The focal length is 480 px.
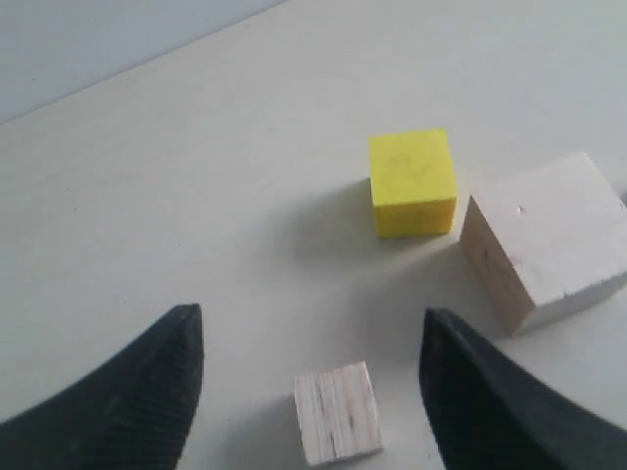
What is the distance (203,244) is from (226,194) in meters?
0.05

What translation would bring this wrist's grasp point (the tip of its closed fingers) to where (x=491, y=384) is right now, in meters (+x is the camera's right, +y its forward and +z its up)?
(0.029, -0.037, 0.003)

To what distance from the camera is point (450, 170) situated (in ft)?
1.15

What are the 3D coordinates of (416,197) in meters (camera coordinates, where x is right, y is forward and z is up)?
(0.076, 0.347, 0.011)

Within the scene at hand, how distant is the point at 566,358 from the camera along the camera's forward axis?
339 mm

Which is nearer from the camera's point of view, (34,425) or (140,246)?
(34,425)

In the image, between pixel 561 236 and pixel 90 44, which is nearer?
pixel 561 236

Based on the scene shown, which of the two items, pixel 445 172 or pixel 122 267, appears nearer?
pixel 445 172

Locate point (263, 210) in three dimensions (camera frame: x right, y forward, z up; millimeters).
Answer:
(-44, 434, 3)

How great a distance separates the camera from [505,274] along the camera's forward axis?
31.4cm

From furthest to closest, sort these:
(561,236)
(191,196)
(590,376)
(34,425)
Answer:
1. (191,196)
2. (590,376)
3. (561,236)
4. (34,425)

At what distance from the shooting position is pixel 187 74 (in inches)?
20.61

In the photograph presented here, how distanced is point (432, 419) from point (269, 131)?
38.9cm

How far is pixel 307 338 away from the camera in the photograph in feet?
1.23

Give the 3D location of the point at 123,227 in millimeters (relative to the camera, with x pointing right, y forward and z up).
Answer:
(-174, 450, -14)

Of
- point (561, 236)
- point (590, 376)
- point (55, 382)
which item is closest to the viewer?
point (561, 236)

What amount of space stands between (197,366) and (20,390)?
370 millimetres

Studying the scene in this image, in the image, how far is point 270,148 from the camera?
463 mm

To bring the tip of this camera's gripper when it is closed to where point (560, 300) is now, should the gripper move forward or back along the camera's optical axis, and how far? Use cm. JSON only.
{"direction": "forward", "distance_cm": 16.9}

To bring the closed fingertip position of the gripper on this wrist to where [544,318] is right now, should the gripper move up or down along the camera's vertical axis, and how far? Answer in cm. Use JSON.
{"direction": "down", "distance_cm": 3.9}

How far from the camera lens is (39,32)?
474 millimetres

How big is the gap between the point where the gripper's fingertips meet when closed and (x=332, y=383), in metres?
0.21

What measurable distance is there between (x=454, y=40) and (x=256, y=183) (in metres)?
0.24

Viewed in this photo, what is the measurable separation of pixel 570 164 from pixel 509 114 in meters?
0.13

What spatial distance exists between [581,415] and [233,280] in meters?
0.35

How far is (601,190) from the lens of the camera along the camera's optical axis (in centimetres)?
30.6

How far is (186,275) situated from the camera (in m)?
0.42
